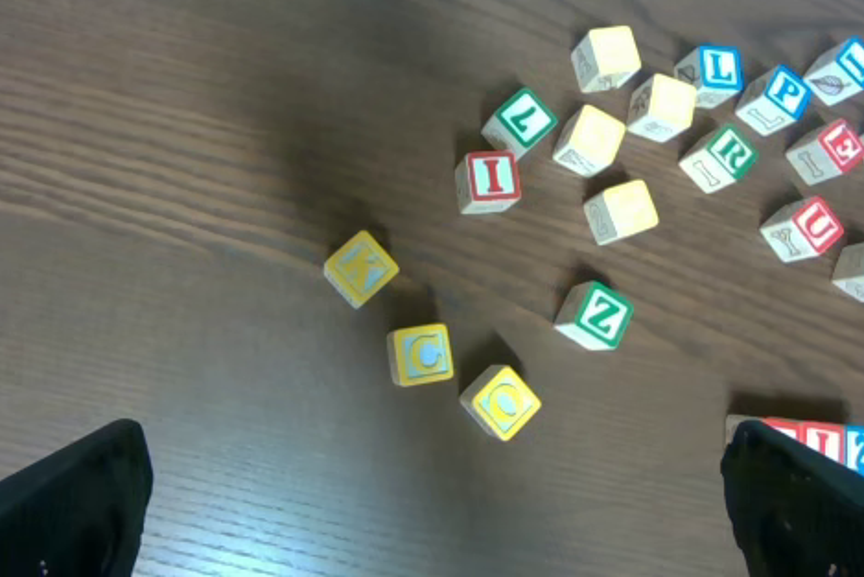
- the yellow block at x=417, y=345 forward distance from tips along the gripper's pointing direction: 7.7 in
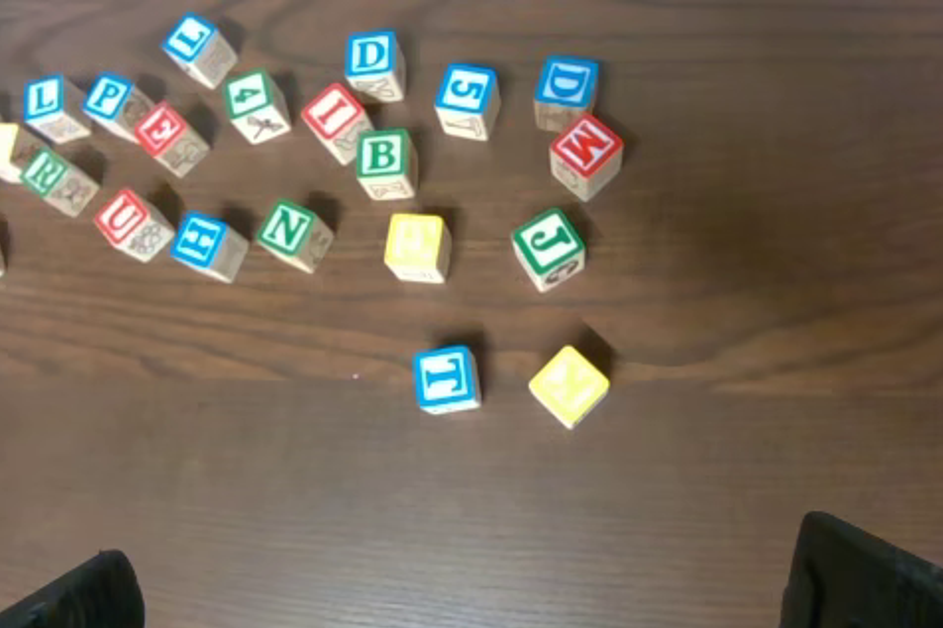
- the blue block at x=444, y=369 forward distance from tips along the gripper's pointing direction: 9.3 in
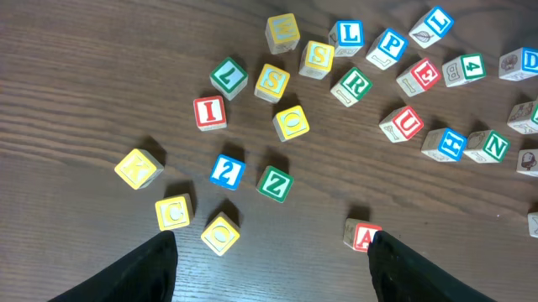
- the yellow block at x=174, y=206 forward distance from tips along the gripper's pointing direction: 5.9 in
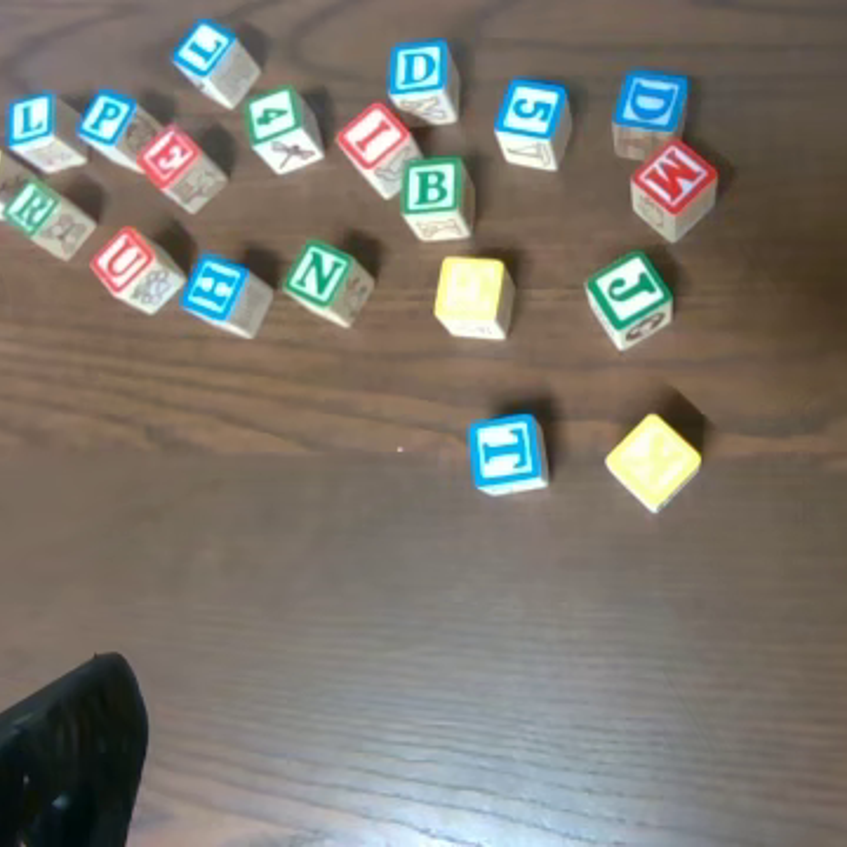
- the green block at x=631, y=292 forward distance from tips along the gripper's pointing direction: 10.5 in
